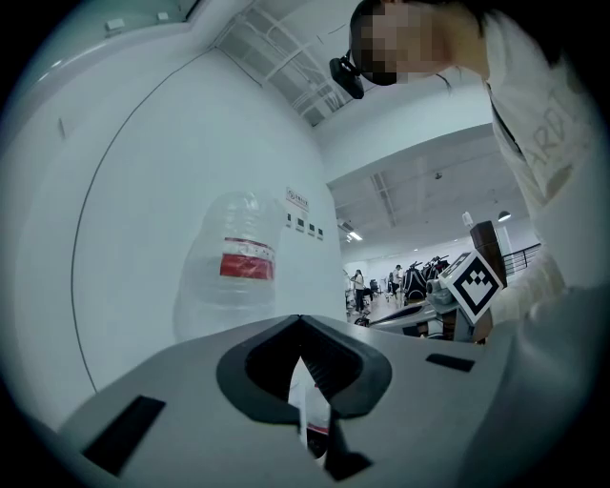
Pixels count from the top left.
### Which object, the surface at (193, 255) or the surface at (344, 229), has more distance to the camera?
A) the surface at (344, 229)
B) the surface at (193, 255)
A

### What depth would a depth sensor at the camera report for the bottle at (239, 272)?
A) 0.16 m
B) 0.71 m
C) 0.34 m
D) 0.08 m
C

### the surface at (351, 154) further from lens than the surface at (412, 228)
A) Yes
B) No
B

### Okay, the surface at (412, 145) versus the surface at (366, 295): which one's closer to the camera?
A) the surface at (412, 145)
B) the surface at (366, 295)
A

